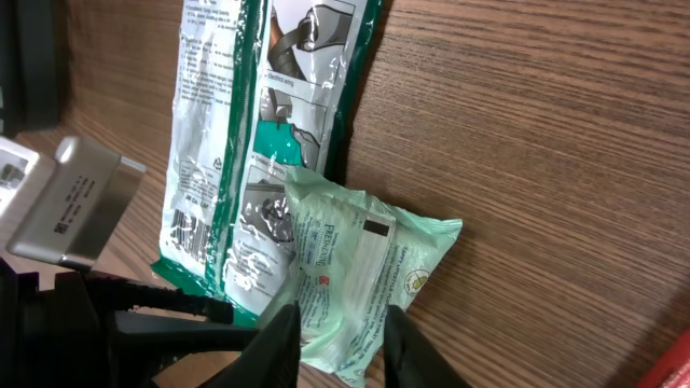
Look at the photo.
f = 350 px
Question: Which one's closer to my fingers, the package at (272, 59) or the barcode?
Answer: It's the package.

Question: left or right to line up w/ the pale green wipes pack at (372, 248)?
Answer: Right, that's it.

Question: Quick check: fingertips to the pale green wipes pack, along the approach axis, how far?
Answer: 54mm from the fingertips.

